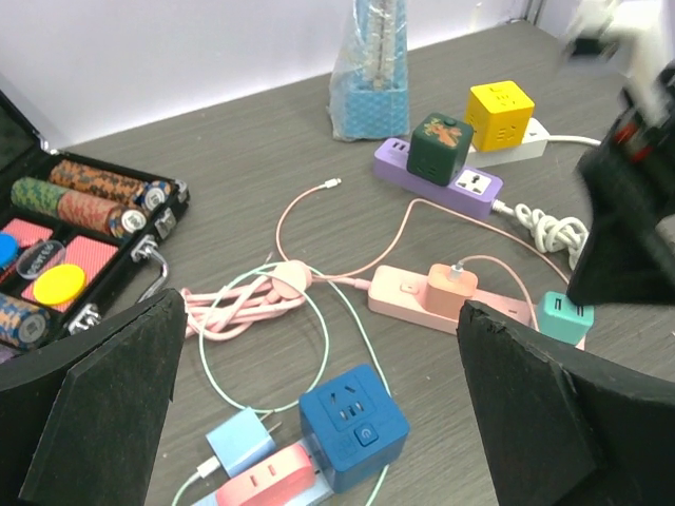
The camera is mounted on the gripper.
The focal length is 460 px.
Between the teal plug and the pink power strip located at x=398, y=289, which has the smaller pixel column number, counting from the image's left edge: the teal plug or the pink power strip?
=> the pink power strip
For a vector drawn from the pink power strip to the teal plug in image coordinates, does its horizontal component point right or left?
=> right
